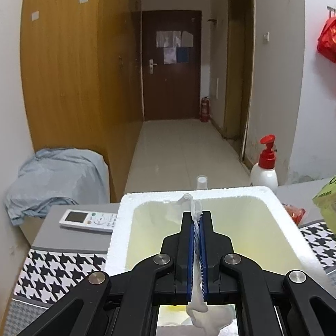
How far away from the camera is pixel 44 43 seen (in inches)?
38.47

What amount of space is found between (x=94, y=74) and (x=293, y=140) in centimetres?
135.8

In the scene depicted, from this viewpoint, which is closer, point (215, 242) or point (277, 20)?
point (215, 242)

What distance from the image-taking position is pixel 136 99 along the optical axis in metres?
2.894

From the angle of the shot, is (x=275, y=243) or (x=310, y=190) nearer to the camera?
(x=275, y=243)

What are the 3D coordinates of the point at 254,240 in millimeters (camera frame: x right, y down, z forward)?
(103, 89, 227)

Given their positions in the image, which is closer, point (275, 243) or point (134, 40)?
point (275, 243)

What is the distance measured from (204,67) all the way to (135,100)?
4.850ft

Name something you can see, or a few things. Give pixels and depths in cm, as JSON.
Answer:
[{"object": "white foam box", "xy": [228, 192], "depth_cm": 23.7}, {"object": "thin white plastic bag", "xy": [206, 318], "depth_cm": 9.0}, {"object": "remote control", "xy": [90, 219], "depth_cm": 41.5}]

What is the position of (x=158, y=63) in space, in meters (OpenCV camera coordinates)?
(-0.207, -1.805, 3.315)

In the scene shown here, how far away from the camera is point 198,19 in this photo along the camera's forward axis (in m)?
2.937

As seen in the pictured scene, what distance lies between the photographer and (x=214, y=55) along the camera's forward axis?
292.5cm

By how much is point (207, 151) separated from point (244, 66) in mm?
1206

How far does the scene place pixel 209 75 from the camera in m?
3.432

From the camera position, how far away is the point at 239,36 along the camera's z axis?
2.137 meters

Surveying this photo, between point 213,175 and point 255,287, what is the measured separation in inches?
78.85

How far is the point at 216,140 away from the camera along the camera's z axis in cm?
280.8

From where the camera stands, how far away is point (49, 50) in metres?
1.004
